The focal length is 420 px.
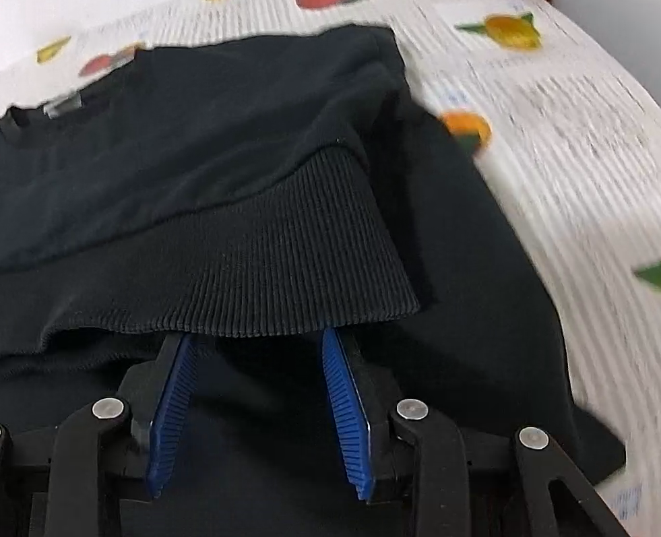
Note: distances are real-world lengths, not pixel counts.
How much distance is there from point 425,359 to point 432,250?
0.171ft

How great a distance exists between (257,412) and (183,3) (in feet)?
1.525

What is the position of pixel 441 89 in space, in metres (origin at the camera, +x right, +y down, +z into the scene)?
(0.074, -0.110, 0.240)

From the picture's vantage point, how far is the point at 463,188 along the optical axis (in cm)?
20.8

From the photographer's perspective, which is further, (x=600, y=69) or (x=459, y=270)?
(x=600, y=69)

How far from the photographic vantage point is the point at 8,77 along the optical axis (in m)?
0.391

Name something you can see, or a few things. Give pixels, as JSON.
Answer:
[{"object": "ribbed hem", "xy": [252, 265]}]

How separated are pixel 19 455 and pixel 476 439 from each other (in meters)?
0.098

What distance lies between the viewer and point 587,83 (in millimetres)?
232

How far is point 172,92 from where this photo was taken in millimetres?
267

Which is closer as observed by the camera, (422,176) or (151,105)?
(422,176)

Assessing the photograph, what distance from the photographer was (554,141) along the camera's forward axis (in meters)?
0.206

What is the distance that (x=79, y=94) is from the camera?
29.4cm

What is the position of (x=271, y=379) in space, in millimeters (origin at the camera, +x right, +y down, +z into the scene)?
(-22, 45, 161)

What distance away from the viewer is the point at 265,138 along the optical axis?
24.1 cm

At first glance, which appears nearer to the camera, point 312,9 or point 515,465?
point 515,465

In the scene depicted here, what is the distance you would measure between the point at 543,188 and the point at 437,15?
204 millimetres

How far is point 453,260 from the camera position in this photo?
0.184 m
